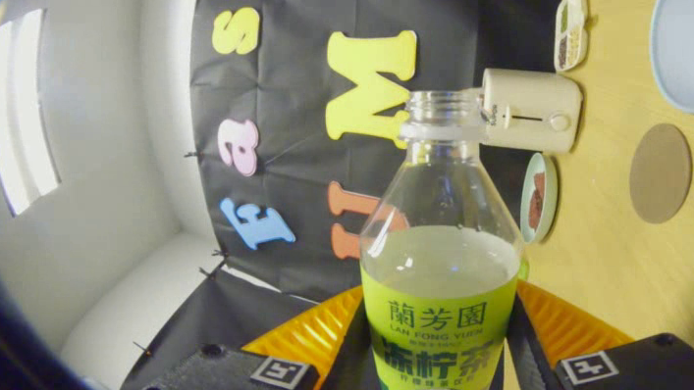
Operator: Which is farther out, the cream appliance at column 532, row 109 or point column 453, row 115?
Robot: the cream appliance at column 532, row 109
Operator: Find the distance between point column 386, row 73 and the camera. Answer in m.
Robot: approx. 0.788 meters
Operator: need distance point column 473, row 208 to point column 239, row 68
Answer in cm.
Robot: approx. 115.0 centimeters
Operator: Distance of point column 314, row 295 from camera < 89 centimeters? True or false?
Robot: false
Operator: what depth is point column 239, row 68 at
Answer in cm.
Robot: approx. 102.2 centimeters
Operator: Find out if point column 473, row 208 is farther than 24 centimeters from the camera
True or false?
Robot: false
